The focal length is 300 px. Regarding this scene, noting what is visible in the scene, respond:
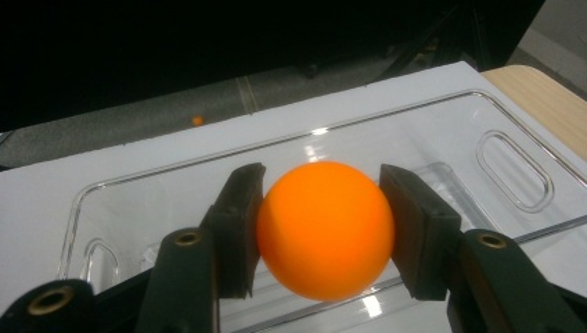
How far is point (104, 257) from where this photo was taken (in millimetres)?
168

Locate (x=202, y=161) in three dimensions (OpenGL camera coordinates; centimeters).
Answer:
(-5.2, 0.3, -17.3)

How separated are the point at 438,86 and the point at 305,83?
44.06 inches

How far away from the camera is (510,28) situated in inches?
41.97

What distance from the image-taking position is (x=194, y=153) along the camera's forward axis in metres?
0.27

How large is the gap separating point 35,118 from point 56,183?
112.6 cm

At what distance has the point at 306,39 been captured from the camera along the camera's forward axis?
1134mm

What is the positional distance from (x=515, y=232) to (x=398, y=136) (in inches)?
4.17

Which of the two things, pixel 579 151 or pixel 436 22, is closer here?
pixel 579 151

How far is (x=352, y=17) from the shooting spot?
3.628 ft

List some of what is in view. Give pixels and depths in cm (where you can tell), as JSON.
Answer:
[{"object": "tray", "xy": [443, 132], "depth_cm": 22.1}, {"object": "orange ball", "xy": [326, 229]}]

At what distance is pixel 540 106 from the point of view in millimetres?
316

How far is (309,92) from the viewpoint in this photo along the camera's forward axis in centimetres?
136.4

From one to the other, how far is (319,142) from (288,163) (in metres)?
0.02

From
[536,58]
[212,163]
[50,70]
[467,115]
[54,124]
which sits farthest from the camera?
[536,58]

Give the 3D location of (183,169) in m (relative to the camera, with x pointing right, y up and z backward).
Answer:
(-0.063, -0.001, -0.174)

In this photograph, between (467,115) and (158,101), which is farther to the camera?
(158,101)

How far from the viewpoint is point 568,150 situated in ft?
0.84
